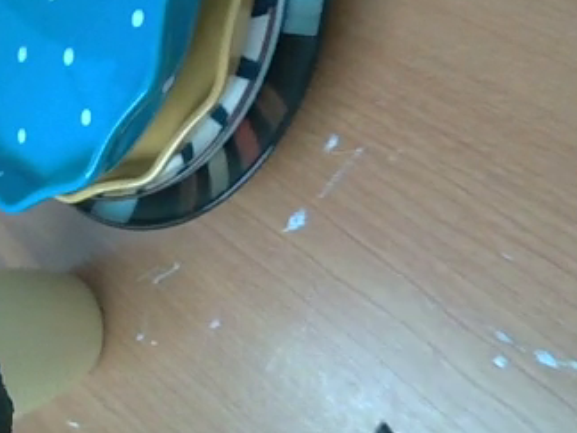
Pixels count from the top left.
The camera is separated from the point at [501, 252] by 25 cm.
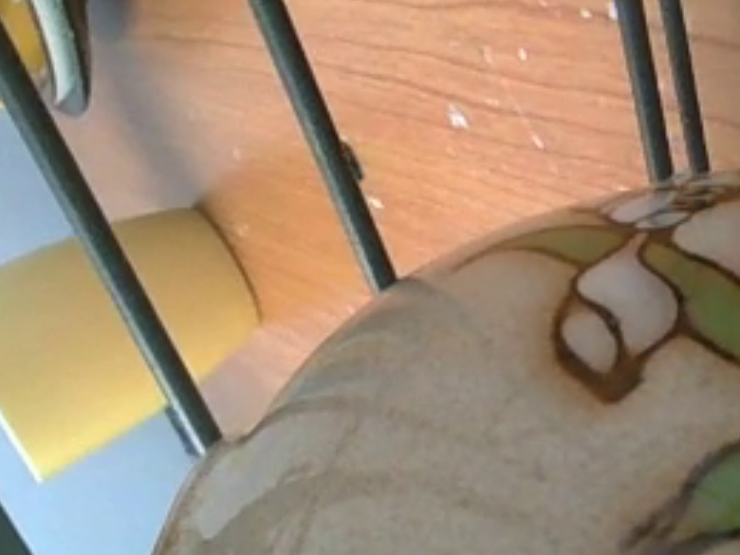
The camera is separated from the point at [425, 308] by 9 cm.
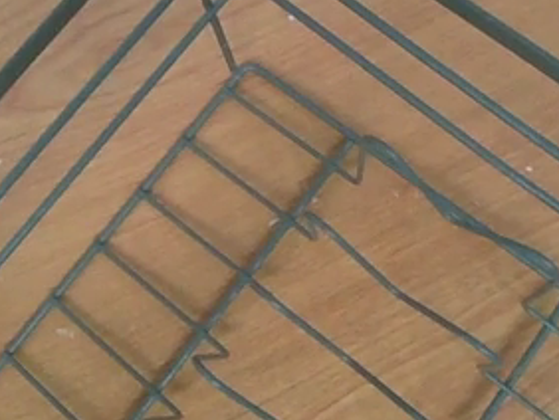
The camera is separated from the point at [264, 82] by 35 cm.
